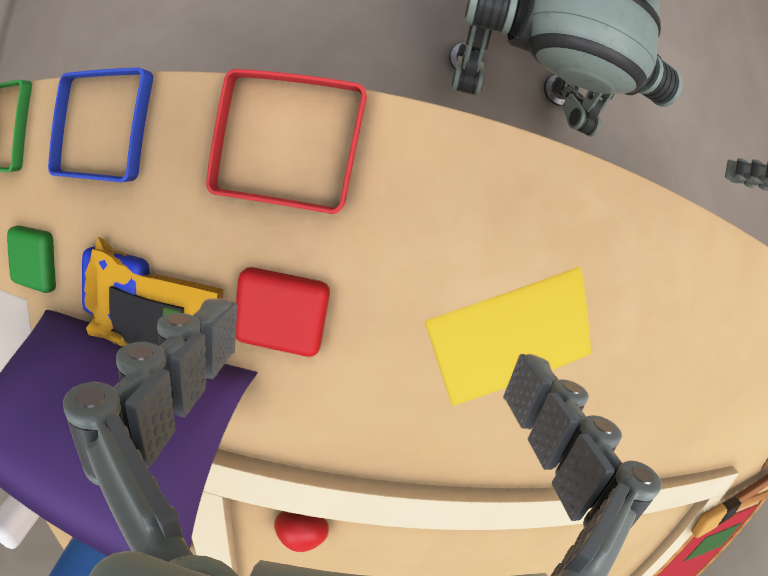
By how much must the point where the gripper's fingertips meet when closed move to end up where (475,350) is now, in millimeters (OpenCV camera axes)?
(76, 24, 148)

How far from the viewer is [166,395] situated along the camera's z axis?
0.087 metres

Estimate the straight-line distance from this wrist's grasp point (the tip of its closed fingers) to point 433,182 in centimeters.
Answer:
15.2

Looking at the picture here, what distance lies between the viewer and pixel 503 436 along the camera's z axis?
327 millimetres

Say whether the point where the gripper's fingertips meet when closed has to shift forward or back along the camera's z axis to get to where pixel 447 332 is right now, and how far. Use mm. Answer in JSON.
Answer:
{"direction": "forward", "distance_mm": 142}

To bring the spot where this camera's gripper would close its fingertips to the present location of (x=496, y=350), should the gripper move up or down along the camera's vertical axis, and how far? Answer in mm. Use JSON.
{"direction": "down", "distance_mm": 25}

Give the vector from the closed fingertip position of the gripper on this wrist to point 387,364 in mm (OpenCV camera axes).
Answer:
(5, 35, 151)

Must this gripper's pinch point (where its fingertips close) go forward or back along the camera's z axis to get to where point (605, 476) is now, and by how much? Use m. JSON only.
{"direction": "back", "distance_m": 0.066}

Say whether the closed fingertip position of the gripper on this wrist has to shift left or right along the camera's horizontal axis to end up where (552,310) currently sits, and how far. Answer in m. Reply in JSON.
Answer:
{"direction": "right", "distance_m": 0.140}

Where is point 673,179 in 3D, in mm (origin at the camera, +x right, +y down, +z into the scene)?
(973, -365, 965)

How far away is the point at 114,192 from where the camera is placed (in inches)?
9.71

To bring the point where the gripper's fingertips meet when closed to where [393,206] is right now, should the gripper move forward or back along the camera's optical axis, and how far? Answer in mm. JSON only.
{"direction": "forward", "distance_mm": 112}

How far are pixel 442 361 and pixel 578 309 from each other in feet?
0.407

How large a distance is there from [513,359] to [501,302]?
54 mm

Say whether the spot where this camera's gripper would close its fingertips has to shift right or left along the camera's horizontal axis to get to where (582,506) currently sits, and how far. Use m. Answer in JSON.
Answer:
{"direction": "right", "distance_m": 0.060}

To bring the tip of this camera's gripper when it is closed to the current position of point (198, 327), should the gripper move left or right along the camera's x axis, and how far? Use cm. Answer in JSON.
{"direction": "left", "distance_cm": 5.9}

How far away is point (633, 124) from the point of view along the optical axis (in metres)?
0.913

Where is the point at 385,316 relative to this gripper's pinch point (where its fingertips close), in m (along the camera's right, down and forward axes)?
(0.004, -0.005, 0.138)

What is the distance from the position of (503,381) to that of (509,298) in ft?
0.250

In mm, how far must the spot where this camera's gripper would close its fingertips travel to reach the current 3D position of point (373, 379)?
162
